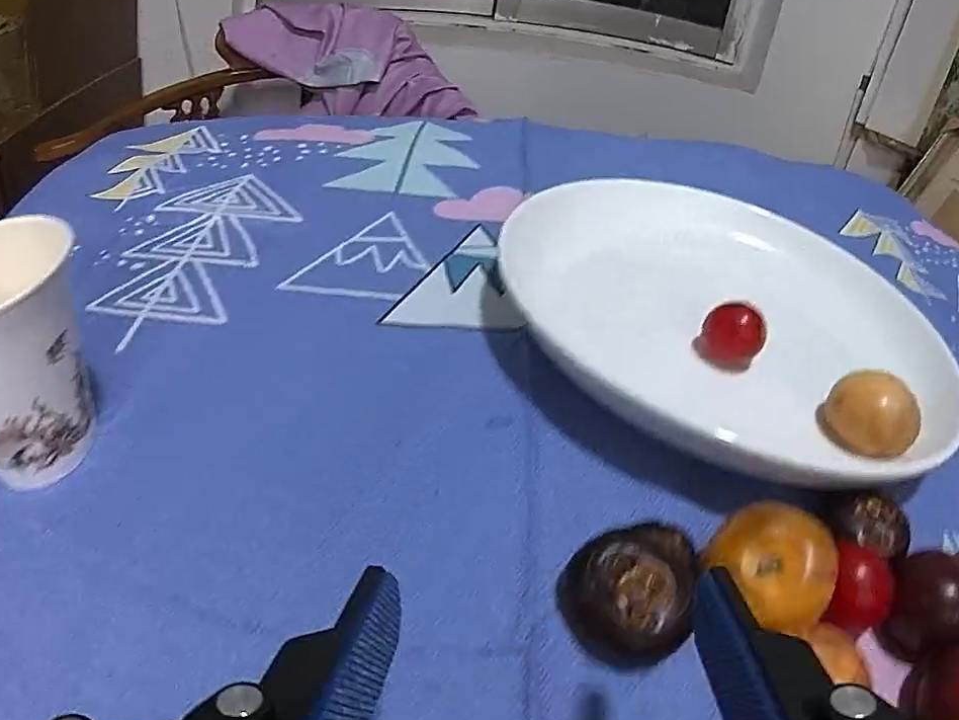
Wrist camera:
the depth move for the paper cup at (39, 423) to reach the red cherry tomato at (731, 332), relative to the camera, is farther
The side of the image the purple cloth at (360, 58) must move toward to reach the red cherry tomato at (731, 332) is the right.
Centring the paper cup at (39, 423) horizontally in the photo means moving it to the right.
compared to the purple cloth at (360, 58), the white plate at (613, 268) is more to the right in this shot.
